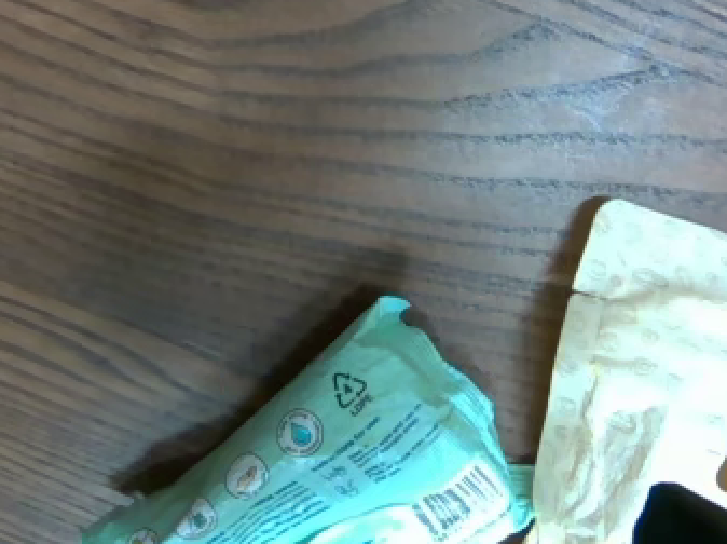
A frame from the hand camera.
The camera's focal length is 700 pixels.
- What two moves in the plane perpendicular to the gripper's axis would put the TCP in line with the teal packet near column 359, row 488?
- 1.9 cm to the right, 6.7 cm down.
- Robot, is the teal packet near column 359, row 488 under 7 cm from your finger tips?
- No.
